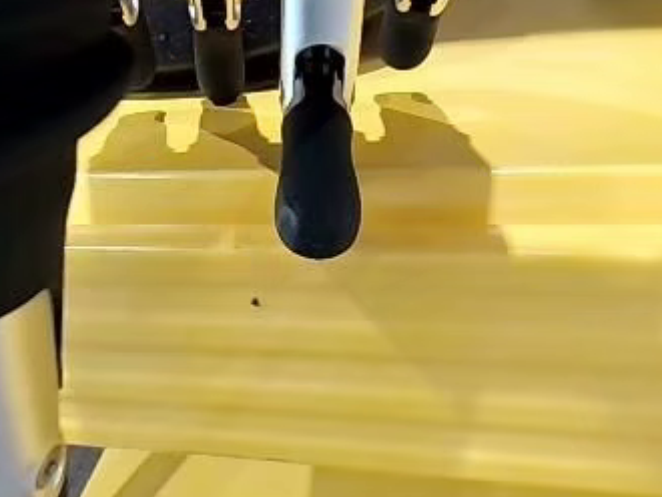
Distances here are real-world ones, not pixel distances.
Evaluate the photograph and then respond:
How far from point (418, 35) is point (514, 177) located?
61 millimetres

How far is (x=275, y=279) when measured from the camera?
0.11m

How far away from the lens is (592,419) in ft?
0.37

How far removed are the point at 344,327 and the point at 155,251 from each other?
0.04 m

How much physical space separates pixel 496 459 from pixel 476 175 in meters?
0.05

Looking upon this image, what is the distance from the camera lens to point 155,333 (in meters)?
0.12

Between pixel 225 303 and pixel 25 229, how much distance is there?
5.3 cm

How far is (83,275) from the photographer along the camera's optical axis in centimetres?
11.6

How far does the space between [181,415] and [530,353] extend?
0.216ft

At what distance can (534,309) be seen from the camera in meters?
0.11

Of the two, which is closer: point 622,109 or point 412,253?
point 412,253

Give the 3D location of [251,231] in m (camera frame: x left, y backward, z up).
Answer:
(0.014, -0.112, 0.003)

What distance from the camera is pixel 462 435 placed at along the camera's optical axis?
0.386ft

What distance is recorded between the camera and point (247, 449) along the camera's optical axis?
12.6cm

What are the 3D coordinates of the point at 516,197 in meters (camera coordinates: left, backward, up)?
(-0.031, -0.109, 0.009)

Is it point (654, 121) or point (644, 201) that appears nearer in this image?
point (644, 201)

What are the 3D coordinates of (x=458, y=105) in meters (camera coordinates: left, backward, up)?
(-0.031, -0.153, 0.035)

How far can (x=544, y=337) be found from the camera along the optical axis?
108 millimetres

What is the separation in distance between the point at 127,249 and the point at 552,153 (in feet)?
0.26

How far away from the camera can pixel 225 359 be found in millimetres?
119
